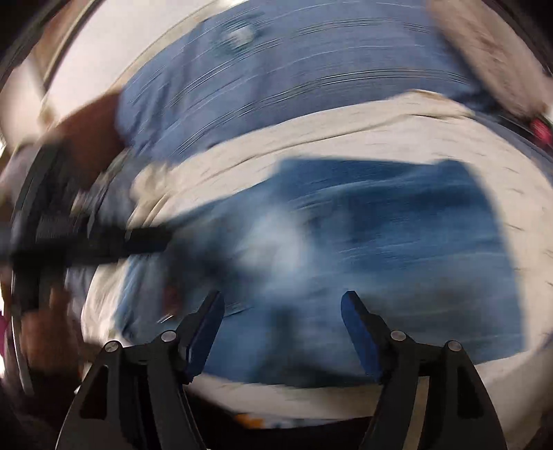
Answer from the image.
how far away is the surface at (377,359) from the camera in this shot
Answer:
6.3 centimeters
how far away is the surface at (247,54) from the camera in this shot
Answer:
38.3 centimeters
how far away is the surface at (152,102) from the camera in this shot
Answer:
49.5 centimeters
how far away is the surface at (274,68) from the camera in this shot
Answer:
39.4 centimeters
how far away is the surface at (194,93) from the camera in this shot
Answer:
45.7 centimeters
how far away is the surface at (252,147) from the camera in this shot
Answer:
37.2 centimeters
